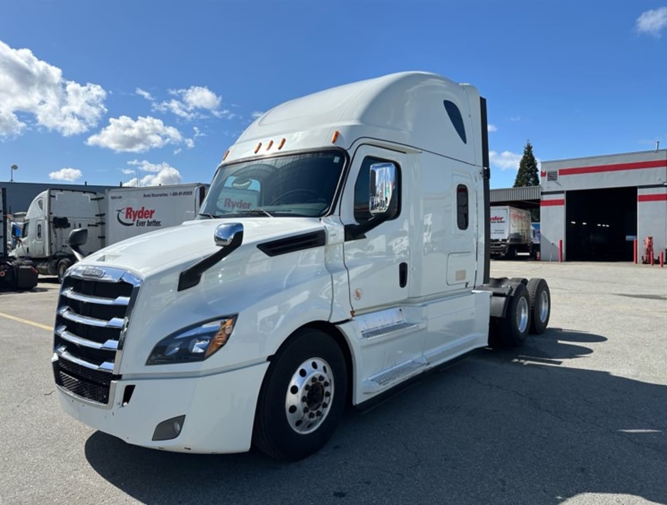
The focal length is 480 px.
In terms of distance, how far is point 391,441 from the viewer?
13.4 ft

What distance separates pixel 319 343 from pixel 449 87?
152 inches

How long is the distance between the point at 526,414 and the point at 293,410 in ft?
8.23

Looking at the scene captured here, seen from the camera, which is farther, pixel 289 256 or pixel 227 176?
pixel 227 176

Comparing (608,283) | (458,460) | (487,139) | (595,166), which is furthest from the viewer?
(595,166)

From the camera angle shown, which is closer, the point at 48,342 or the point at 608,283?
the point at 48,342

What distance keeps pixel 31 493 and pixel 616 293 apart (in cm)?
1506

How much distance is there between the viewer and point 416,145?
5.09 meters

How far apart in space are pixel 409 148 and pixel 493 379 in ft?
10.0

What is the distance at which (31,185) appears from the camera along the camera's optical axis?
61.5 m

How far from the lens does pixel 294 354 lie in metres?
3.58

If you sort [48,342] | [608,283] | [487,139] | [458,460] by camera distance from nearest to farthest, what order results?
[458,460]
[487,139]
[48,342]
[608,283]

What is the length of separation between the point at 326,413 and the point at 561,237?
30.6m

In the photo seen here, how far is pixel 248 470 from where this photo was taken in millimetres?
3586

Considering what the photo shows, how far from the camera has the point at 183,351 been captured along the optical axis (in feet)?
10.0

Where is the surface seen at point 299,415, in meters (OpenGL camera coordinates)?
(-0.26, -1.25, -3.67)

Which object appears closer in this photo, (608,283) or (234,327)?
(234,327)

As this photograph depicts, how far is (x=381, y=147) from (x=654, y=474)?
345cm

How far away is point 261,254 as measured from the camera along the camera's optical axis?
3.49 metres

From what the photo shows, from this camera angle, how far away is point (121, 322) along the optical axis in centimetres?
312

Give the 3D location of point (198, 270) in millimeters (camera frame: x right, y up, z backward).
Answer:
(-900, -117, -3193)

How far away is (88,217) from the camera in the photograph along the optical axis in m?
20.6

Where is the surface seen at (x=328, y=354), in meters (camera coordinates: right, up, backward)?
(-0.04, -0.82, -3.89)
